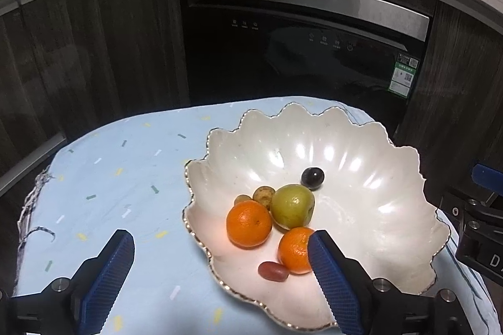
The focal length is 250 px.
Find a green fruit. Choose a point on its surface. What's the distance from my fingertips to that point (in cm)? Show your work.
Where the fingertips would meet: pixel (218, 230), depth ~ 13.1 cm
Green fruit: pixel (293, 206), depth ~ 23.7 cm
Ahead = object depth - fingertip depth = 23.7 - 13.1 = 10.6 cm
Right of the fingertips ~ 7.2 cm
Down from the fingertips ~ 0.6 cm
Total distance = sqrt(ahead**2 + right**2 + down**2) = sqrt(10.6**2 + 7.2**2 + 0.6**2) = 12.8 cm
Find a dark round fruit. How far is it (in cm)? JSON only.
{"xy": [312, 177], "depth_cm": 28.8}
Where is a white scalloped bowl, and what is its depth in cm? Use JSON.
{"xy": [370, 206], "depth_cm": 27.1}
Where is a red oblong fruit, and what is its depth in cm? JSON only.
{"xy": [273, 271], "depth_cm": 21.4}
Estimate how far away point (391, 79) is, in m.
0.388
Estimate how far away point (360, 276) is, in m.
0.073
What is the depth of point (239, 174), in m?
0.311
